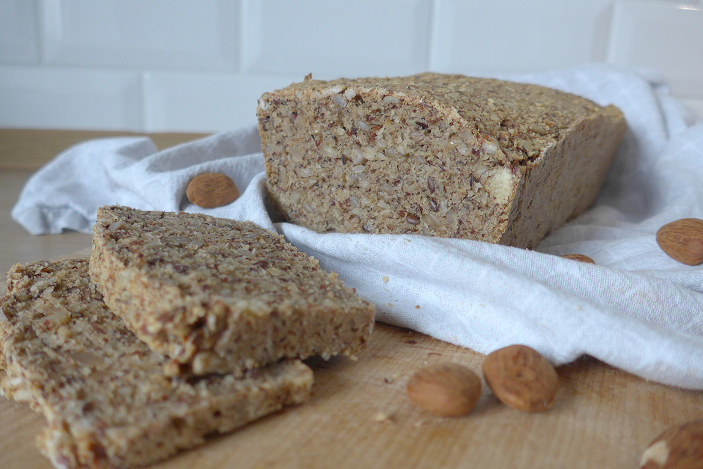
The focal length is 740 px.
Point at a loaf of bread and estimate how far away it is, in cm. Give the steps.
Pixel: (434, 154)
Edges: (263, 149), (611, 157)
Apparent span = √((611 - 263)² + (157 - 149)²) = 348 px
Physical span ≈ 12.8 cm
Distance from the camera = focal length × physical span / apparent span = 740 × 12.8 / 348 = 27.2 cm
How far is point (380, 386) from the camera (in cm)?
21.6
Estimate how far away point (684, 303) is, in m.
0.236
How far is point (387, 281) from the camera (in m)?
0.255
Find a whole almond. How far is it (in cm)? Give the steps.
Pixel: (521, 378)
Edges: (486, 356), (554, 398)
Apparent span = √((554 - 486)² + (398 - 356)²) = 80 px
Physical span ≈ 2.2 cm
Distance from the camera = focal length × physical span / apparent span = 740 × 2.2 / 80 = 20.4 cm
